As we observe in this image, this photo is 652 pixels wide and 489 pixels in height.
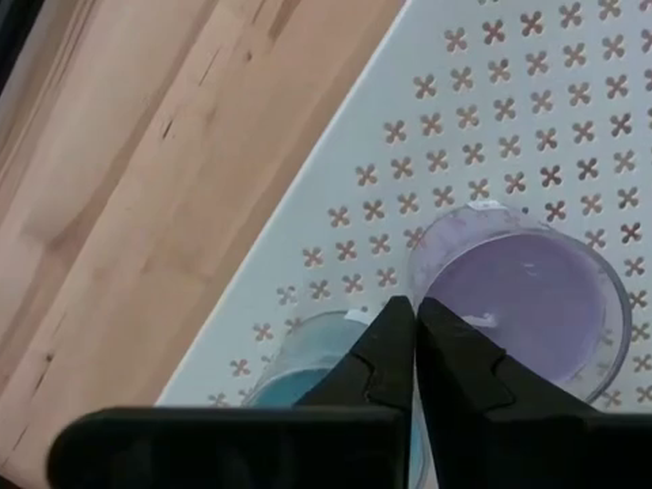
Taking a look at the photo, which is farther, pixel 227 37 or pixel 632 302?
pixel 227 37

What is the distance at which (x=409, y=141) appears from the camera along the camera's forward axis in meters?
0.135

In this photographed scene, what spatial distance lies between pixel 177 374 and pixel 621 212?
6.29 inches

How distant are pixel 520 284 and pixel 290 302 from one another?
7.7cm

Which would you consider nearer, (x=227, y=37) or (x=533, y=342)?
(x=533, y=342)

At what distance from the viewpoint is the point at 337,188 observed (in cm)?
14.1

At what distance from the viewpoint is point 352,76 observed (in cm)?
28.1

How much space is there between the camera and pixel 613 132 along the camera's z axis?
0.126m

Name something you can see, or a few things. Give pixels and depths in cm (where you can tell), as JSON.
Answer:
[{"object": "blue candle", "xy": [307, 367]}, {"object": "purple candle", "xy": [530, 295], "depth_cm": 10.3}]

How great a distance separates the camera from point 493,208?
13.4cm

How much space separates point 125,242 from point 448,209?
0.258 metres

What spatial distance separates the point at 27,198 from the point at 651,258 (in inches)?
14.59

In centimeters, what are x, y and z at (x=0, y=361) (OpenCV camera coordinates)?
(-24.5, 8.9, 35.7)

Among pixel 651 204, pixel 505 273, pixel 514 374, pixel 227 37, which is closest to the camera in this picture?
pixel 514 374

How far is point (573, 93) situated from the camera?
125 mm

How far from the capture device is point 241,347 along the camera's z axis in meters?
0.156

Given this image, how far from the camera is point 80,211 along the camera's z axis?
32.4 cm

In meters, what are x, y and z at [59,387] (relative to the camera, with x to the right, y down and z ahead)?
(-0.202, 0.110, 0.355)
